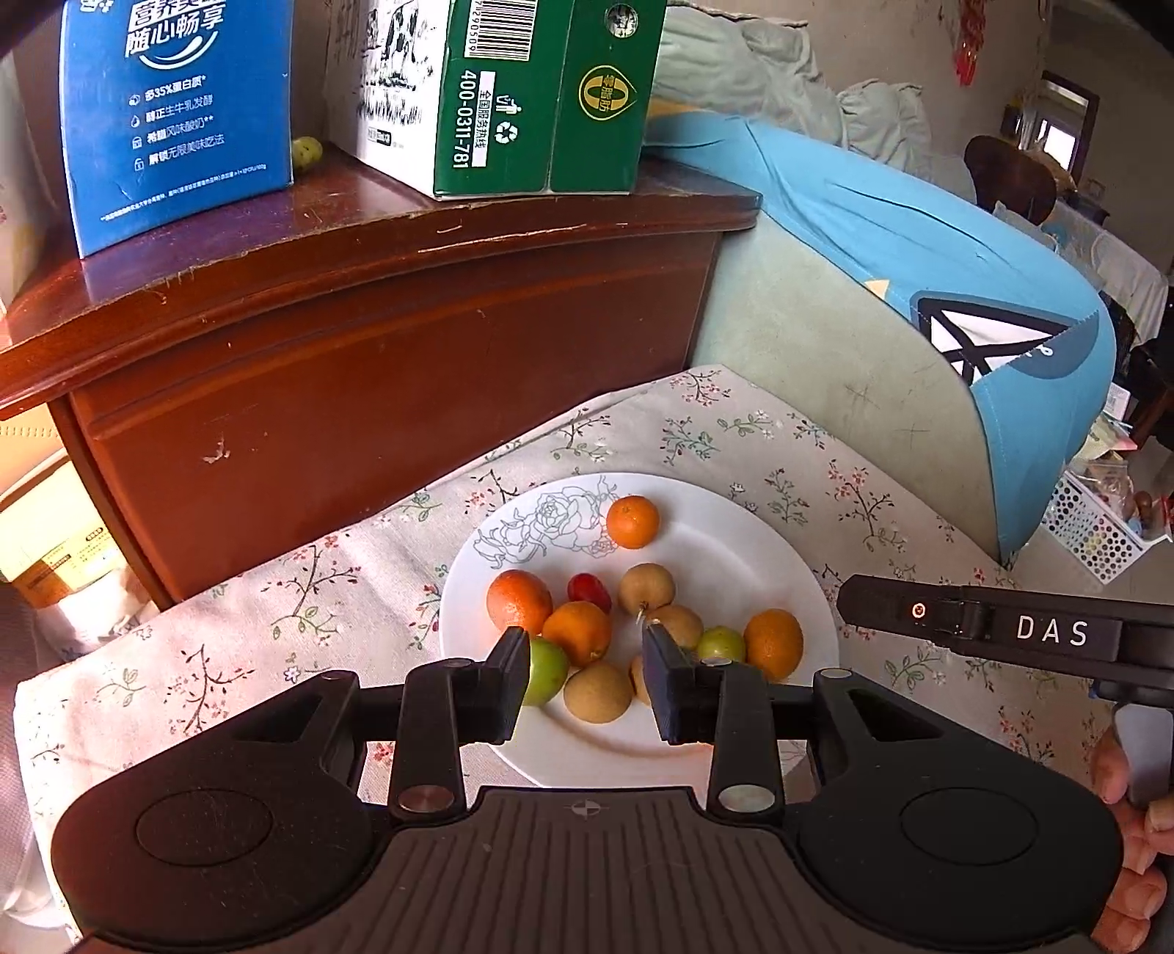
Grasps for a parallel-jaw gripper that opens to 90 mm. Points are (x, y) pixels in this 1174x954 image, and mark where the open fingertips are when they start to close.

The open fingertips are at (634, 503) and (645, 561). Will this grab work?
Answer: Yes

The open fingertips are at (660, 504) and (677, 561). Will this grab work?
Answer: No

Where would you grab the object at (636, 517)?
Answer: [[586, 553], [671, 509]]

